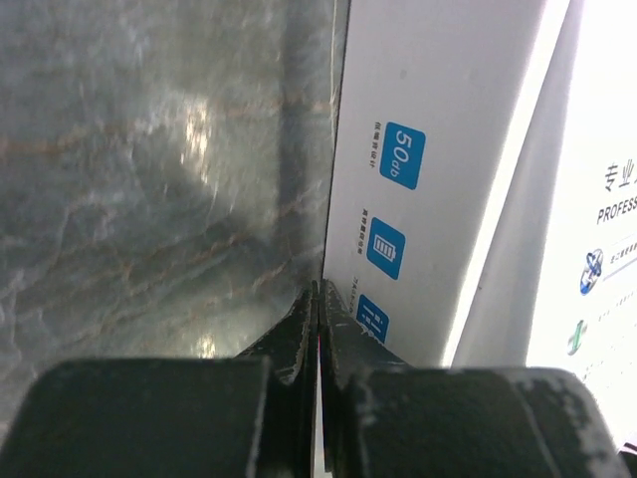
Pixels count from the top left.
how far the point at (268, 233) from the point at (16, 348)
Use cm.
They're about 7.6 cm apart.
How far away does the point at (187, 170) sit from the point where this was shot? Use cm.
The camera is 10.7 cm from the point at (187, 170).
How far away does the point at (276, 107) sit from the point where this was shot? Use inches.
Its depth is about 4.5 in.
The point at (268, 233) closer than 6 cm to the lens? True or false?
False
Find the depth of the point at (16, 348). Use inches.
I'd estimate 4.0 in.
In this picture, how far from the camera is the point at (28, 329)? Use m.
Around 0.101 m.
